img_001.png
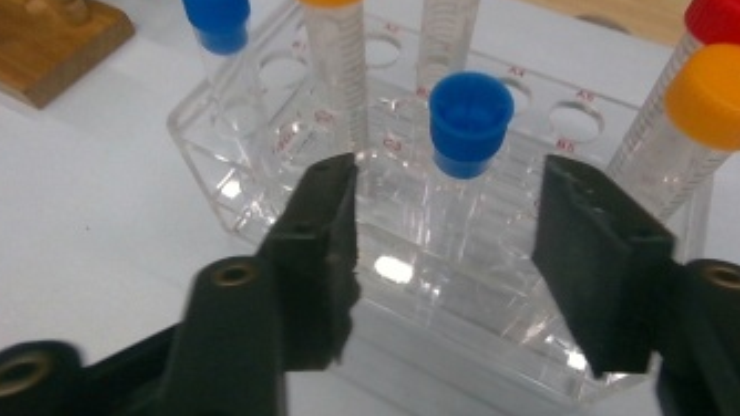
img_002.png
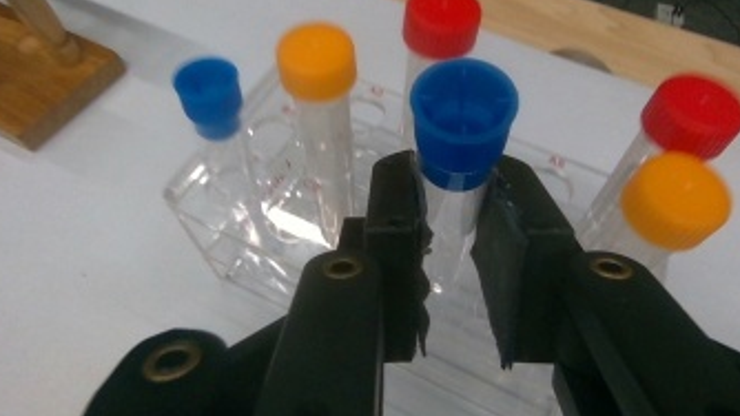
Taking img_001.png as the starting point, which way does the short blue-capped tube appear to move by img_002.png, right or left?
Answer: left
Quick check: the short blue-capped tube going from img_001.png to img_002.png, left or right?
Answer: left
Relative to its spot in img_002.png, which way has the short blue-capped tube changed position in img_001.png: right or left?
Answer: right
